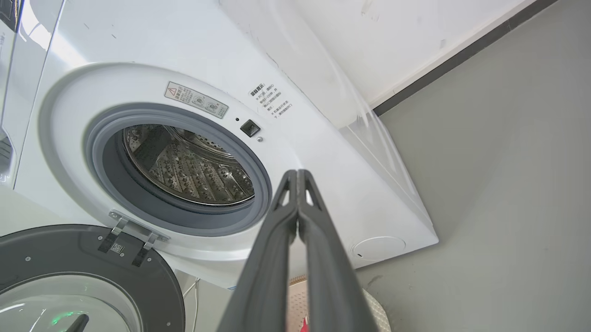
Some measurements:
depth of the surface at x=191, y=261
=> About 59.3 cm.
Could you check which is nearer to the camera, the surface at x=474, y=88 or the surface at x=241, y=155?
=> the surface at x=241, y=155
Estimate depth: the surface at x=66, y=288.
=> The surface at x=66, y=288 sits about 40.4 cm away.
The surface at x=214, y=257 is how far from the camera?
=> Around 57.9 cm.
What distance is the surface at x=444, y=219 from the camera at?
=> Around 52.5 cm.
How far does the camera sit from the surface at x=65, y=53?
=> Roughly 25.6 cm.
